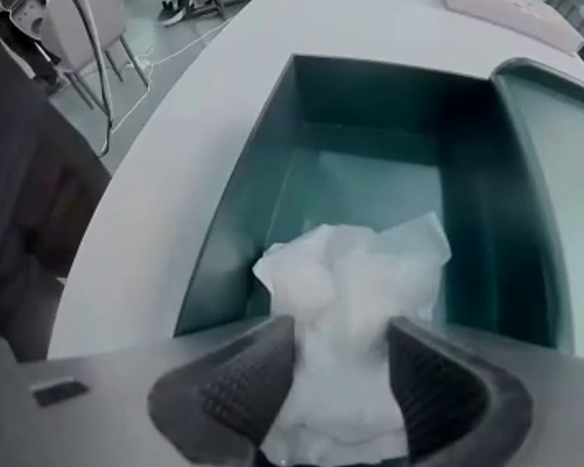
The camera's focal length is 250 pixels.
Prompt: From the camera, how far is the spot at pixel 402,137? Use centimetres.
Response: roughly 16.0 cm

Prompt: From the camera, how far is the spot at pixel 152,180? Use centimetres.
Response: roughly 17.8 cm

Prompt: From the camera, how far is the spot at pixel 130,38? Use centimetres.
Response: roughly 176.4 cm

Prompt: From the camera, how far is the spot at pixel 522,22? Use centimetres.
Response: roughly 20.0 cm

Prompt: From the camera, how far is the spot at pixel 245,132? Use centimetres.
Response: roughly 18.3 cm

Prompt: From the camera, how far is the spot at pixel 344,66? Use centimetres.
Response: roughly 12.9 cm

